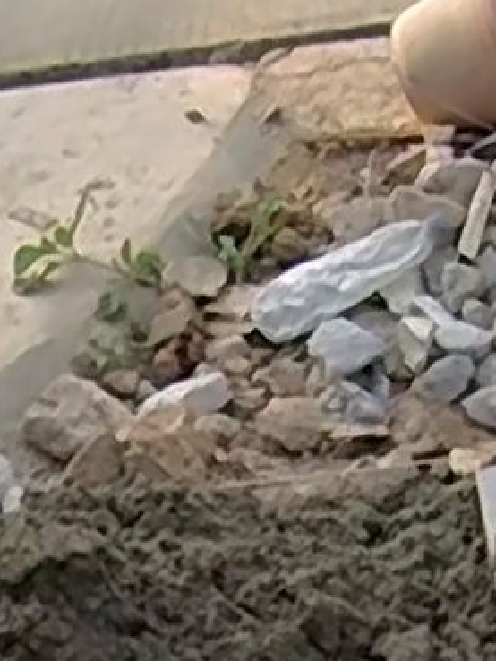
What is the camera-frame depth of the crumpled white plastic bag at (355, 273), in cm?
136.7
